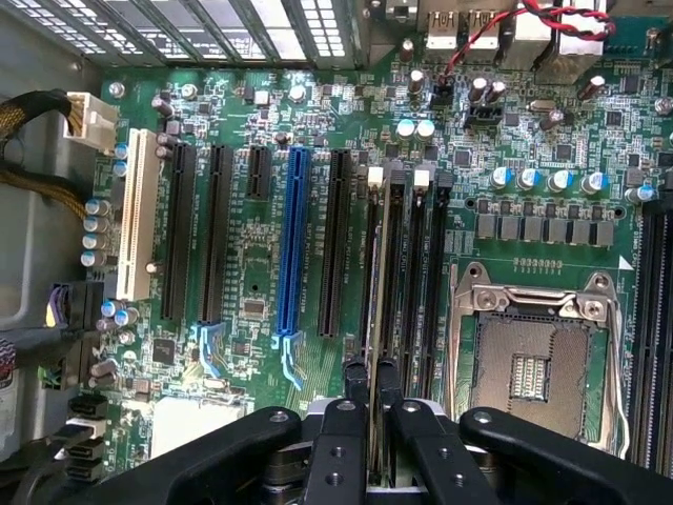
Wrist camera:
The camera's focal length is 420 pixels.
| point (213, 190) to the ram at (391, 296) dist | 10.1 cm. |
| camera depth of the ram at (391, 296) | 19.8 cm. |
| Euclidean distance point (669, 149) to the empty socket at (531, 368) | 11.8 cm. |
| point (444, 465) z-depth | 8.0 cm. |
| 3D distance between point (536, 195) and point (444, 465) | 15.1 cm. |
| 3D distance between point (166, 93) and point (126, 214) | 6.9 cm. |
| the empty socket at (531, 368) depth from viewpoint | 19.0 cm. |
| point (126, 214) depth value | 20.4 cm. |
